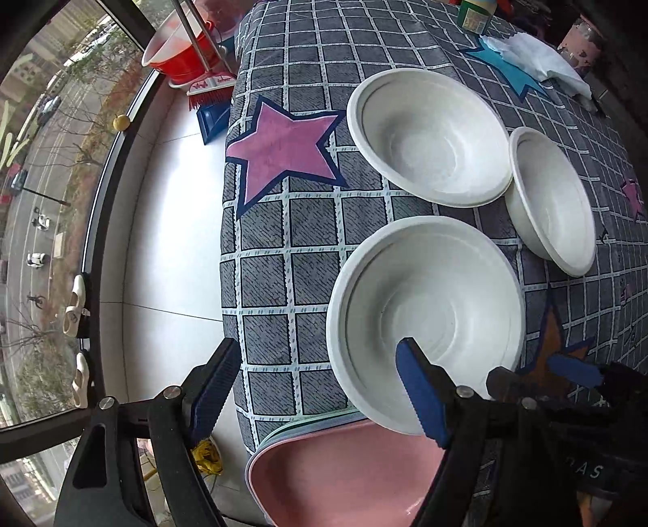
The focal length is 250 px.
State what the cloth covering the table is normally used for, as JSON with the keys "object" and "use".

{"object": "tablecloth", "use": "covering and protecting a table"}

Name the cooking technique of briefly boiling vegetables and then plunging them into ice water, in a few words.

Blanching

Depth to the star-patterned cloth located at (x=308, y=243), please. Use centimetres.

19.0 centimeters.

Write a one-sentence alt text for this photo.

Black grippers reach over a table with a checked, star-patterned cloth and white bowls, next to a large window overlooking a street.

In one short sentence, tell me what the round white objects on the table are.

They are white bowls.

